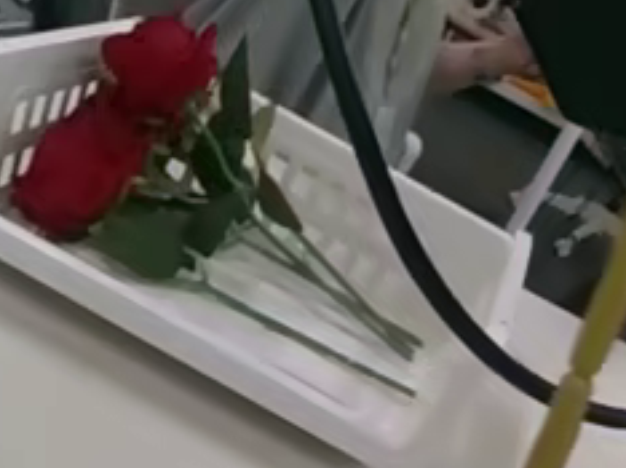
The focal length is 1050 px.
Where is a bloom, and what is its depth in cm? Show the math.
Pixel: (153, 70)
Opposite edges: (108, 69), (215, 69)
Apparent size = 215 - 108 = 107 px
Physical size ≈ 7.4 cm
Distance = focal length · physical size / apparent size = 1050 · 7.4 / 107 = 72.6 cm
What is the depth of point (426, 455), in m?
0.71
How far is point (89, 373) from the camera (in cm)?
61.0
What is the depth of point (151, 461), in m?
0.57
